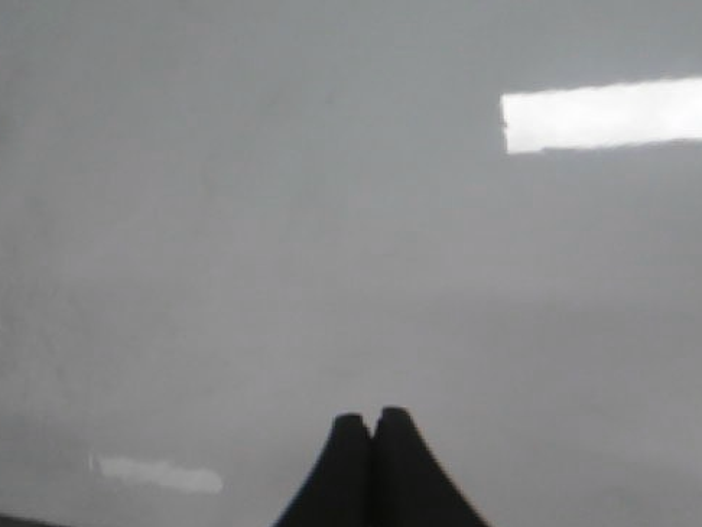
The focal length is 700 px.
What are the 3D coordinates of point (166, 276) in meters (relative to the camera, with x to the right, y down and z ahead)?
(-0.085, 0.006, 0.330)

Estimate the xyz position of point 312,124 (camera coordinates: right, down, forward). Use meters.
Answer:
(-0.017, -0.063, 0.322)

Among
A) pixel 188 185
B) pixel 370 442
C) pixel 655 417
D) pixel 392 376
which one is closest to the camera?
pixel 370 442

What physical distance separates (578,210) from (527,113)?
1.82 inches

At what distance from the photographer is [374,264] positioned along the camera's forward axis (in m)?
0.29

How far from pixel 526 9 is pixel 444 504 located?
0.26 meters

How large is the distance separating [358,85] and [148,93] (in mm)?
113

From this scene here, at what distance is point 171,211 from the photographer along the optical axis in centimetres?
33.8

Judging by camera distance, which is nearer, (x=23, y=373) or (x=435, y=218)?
(x=435, y=218)

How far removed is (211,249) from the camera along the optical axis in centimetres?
32.5

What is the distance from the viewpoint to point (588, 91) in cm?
28.0

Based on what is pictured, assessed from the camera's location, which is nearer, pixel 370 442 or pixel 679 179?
pixel 370 442

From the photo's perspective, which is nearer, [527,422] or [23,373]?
[527,422]

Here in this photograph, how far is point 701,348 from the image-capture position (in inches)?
9.66

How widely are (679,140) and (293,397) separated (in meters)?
0.18

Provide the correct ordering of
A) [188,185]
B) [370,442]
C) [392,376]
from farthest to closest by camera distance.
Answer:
1. [188,185]
2. [392,376]
3. [370,442]

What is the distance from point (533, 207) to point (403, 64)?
0.292 ft

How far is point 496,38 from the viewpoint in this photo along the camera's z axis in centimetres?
30.0

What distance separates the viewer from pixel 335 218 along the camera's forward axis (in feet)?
1.01

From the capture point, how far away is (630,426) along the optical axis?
24.8 centimetres

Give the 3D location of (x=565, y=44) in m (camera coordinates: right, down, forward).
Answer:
(0.087, -0.089, 0.288)

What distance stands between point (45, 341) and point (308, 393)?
139mm

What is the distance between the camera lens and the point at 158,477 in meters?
0.31
